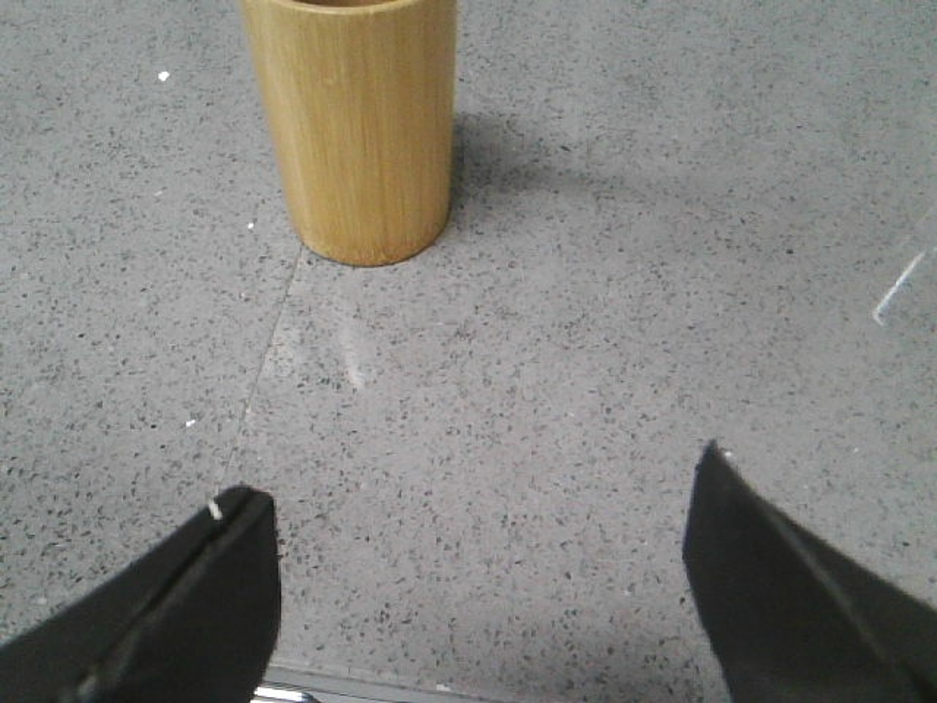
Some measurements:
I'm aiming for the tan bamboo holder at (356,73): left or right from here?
Left.

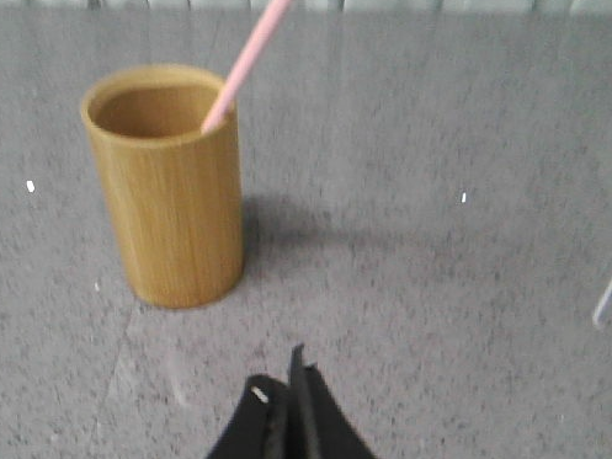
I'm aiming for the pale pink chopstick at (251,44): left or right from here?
Left.

